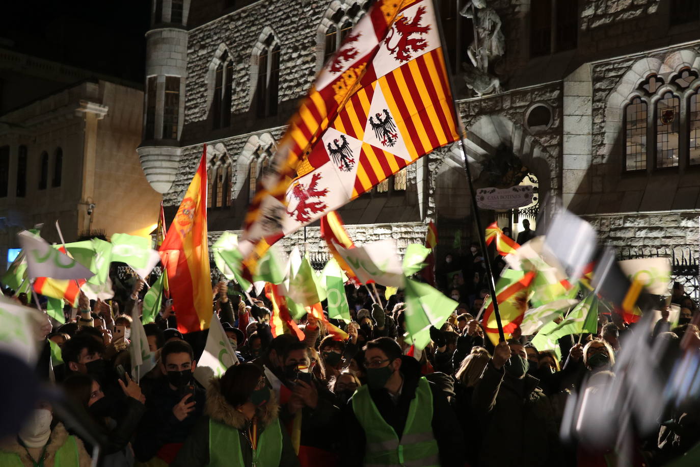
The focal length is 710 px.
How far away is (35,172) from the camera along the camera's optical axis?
2975cm

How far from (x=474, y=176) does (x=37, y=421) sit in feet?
39.7

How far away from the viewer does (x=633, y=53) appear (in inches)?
465

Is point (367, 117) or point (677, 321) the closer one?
point (367, 117)

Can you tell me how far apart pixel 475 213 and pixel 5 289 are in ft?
37.5

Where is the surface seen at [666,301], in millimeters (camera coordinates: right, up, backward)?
(3305, -705, -7371)

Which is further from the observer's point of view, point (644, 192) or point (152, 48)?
point (152, 48)

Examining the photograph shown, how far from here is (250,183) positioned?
20.7m

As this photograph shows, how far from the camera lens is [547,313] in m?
6.77

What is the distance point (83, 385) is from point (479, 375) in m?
2.29

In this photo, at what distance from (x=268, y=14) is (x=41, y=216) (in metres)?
14.7

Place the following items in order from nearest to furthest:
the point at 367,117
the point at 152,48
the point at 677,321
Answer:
the point at 367,117 < the point at 677,321 < the point at 152,48

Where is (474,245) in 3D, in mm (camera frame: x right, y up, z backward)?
(2331, -225, -13266)

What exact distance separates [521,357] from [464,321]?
13.8 ft

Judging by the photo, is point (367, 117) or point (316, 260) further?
point (316, 260)

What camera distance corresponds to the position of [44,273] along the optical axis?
25.7 feet

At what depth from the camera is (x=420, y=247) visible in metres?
9.52

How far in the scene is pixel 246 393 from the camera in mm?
3246

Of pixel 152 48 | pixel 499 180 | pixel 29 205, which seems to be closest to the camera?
pixel 499 180

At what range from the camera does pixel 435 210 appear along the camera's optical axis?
14.9 metres

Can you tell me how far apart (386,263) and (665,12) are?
7.53 m

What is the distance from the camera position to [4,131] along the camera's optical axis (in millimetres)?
30859

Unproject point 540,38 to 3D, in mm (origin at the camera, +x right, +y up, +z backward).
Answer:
(3675, 3754, -13602)
